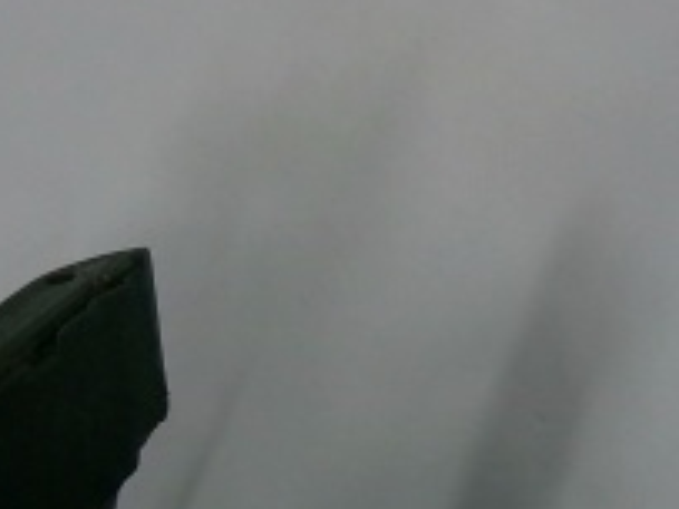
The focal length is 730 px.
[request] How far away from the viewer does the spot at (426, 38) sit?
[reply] It's about 22 centimetres away.
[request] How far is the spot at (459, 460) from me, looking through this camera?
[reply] Depth: 18 centimetres.
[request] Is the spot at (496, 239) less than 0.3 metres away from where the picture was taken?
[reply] yes
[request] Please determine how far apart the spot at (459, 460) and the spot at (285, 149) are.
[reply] Roughly 10 centimetres.
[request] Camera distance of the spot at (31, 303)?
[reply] That's 8 centimetres.
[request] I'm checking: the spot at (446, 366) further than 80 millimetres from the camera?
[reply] yes
